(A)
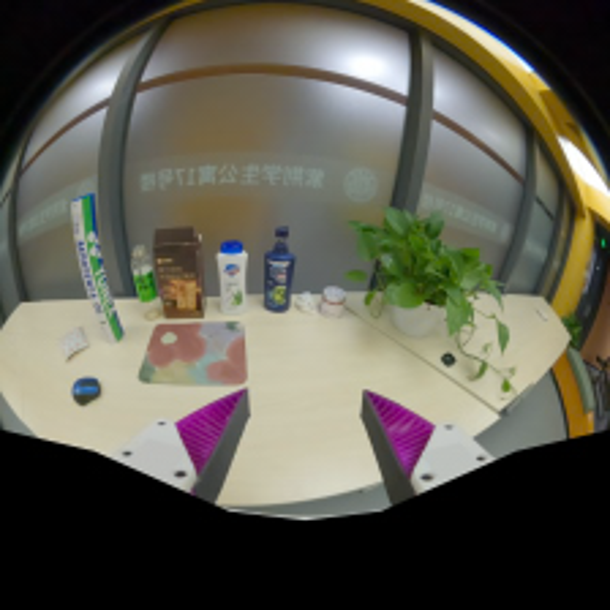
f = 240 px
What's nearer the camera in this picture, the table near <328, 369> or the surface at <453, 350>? the table near <328, 369>
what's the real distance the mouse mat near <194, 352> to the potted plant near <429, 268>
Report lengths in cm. 55.4 centimetres
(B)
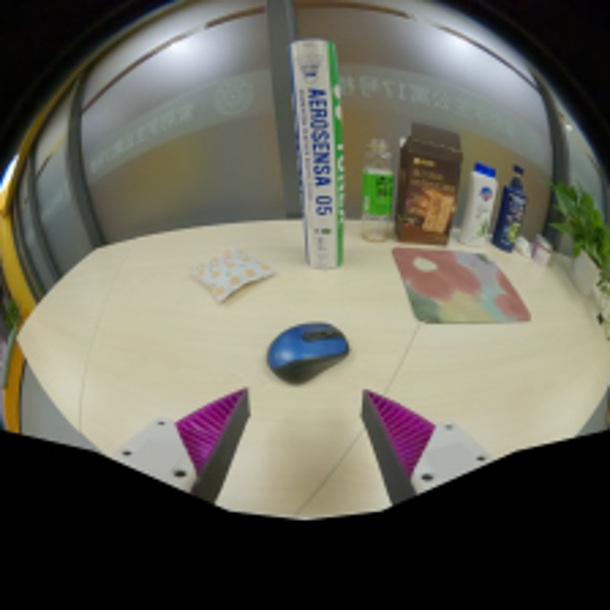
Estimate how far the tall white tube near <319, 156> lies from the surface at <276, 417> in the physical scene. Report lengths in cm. 31.9 centimetres
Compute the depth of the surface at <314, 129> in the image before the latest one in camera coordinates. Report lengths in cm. 57.8 centimetres
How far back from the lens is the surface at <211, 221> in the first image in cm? 68.2 centimetres
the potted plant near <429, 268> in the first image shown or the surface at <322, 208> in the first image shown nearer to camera the potted plant near <429, 268> in the first image shown
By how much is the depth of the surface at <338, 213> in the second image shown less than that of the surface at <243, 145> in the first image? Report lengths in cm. 23.0 centimetres
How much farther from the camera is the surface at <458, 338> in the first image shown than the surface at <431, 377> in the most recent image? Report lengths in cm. 44.3 centimetres
